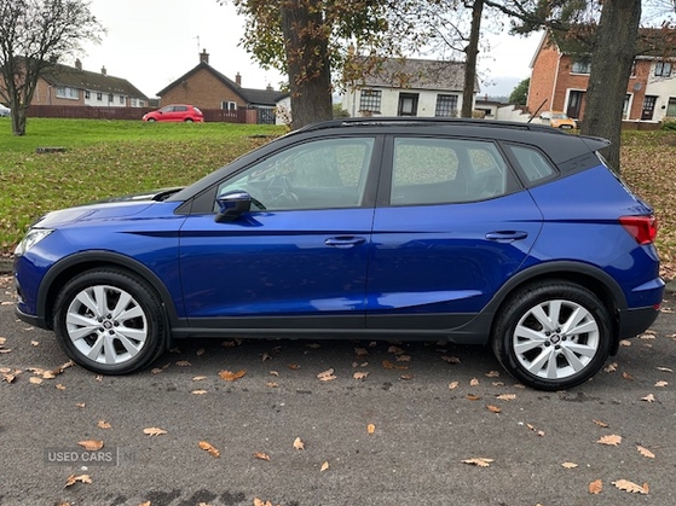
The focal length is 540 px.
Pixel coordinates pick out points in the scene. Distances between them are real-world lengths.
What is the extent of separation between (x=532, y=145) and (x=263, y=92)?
6783 cm

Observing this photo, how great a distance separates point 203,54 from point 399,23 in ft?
168

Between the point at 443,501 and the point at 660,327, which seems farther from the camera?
the point at 660,327

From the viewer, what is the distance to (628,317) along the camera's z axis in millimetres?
3631

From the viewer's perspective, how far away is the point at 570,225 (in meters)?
3.56

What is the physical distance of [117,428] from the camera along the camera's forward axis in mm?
3219

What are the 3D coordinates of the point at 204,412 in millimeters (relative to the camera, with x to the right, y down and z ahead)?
(-835, 1002, 3413)

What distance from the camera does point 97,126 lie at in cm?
2868

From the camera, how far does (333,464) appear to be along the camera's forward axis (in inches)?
115

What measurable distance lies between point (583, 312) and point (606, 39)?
6524 millimetres

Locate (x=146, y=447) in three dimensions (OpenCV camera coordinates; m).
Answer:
(-1.07, 1.09, 3.05)

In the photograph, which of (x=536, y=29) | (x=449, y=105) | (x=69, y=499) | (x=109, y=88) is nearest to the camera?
(x=69, y=499)

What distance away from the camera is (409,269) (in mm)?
3591

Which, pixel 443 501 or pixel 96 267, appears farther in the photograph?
pixel 96 267

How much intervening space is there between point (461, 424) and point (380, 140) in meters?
1.93

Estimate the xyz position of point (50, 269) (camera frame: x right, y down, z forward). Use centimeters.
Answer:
(-196, 11, 370)

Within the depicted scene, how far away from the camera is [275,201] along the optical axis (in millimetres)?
3711

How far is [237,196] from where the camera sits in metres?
3.52

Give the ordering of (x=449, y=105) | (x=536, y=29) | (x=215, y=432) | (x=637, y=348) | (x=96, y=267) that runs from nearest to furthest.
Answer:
(x=215, y=432) → (x=96, y=267) → (x=637, y=348) → (x=536, y=29) → (x=449, y=105)

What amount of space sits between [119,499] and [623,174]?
525 inches

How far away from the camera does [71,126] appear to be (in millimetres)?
27745

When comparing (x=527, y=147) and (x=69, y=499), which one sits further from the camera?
(x=527, y=147)

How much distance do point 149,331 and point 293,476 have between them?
5.06ft
